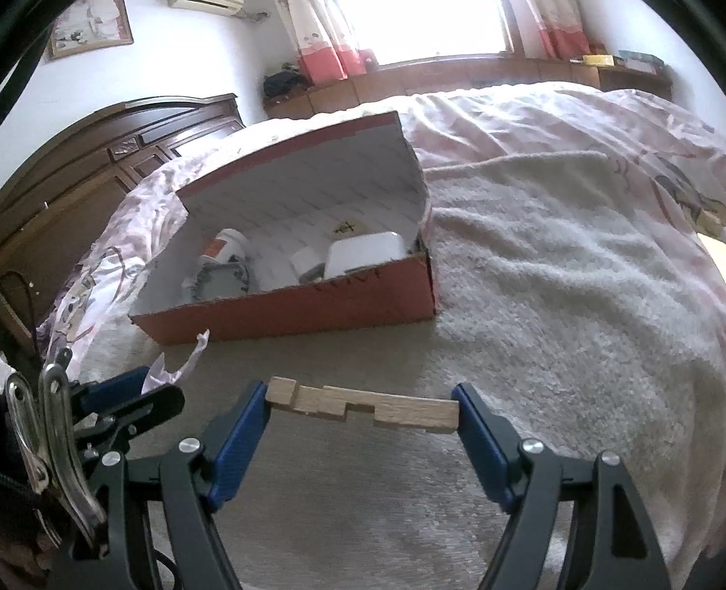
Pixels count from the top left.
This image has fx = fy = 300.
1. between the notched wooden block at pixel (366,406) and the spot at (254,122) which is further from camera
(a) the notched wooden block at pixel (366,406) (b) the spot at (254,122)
(b)
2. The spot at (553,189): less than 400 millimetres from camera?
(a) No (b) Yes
(b)
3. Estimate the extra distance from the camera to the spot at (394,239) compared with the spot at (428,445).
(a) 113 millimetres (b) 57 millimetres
(b)
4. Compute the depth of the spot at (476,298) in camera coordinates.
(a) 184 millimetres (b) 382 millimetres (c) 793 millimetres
(a)
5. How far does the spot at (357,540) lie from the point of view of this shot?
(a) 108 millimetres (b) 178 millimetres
(a)
